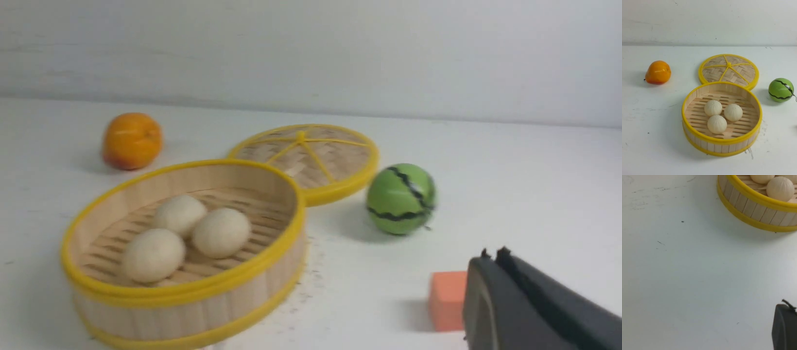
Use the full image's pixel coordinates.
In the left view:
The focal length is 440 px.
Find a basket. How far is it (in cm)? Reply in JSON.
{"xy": [194, 287], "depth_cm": 33.0}
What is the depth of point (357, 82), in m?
0.757
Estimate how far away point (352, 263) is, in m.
0.432
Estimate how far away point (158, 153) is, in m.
0.631
